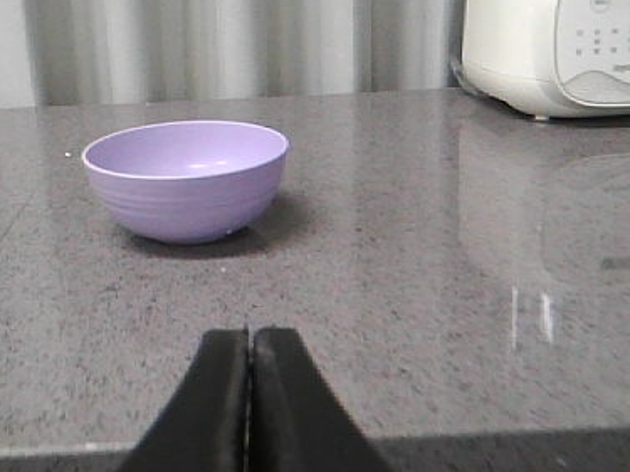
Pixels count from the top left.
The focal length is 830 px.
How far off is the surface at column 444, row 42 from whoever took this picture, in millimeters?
939 mm.
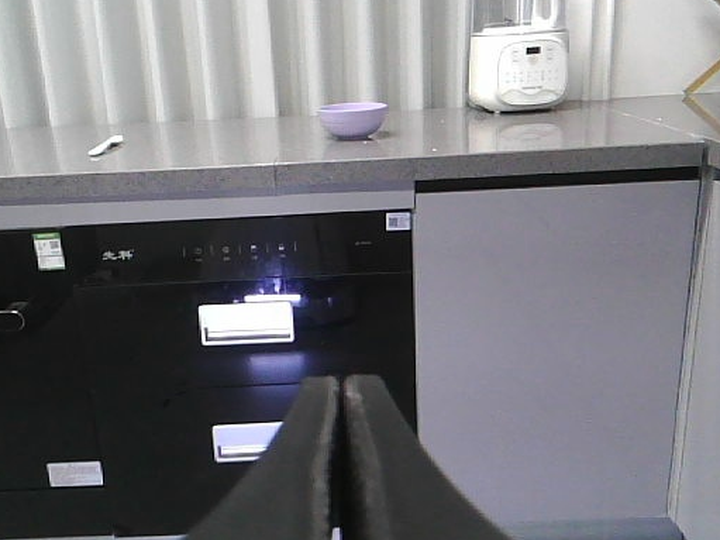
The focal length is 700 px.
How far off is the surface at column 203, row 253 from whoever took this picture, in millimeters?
1170 mm.
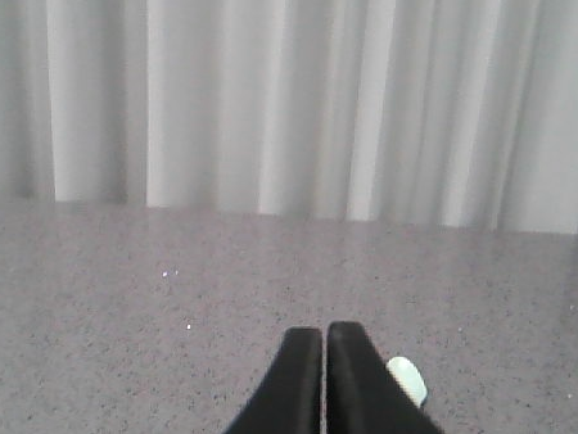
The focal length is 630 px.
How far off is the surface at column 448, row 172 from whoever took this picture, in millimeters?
814 mm.
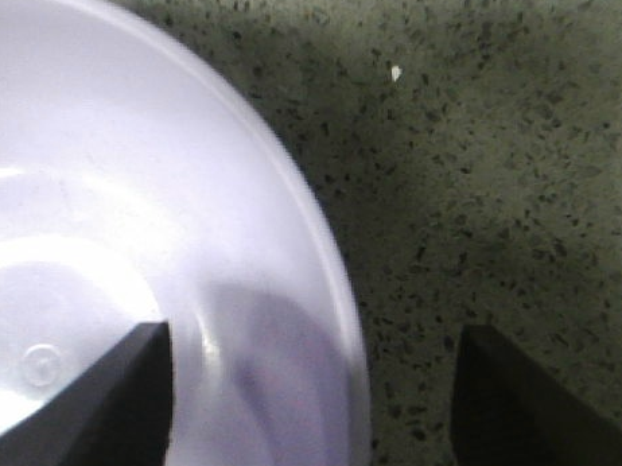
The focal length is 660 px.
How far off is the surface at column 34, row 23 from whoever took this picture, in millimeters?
111 mm.
